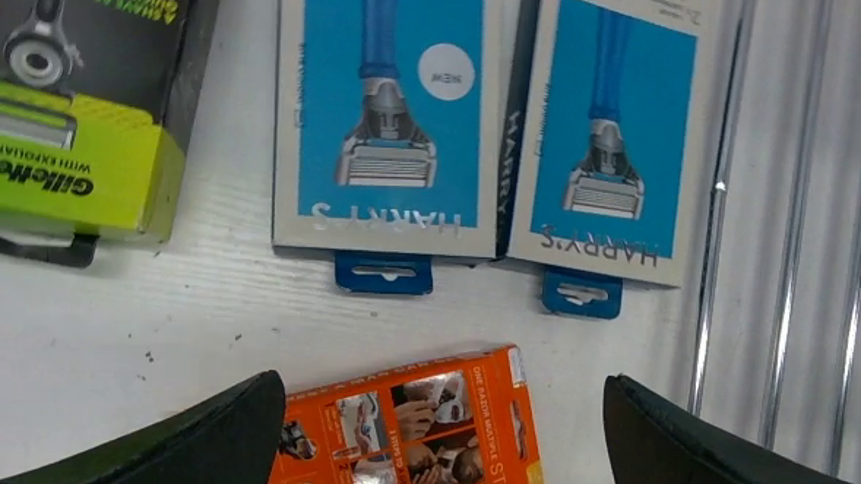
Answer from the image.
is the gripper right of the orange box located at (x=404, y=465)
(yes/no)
yes

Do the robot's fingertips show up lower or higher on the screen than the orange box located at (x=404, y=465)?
higher

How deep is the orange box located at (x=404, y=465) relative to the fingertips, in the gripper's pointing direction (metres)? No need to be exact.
0.05

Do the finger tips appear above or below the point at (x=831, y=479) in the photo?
above

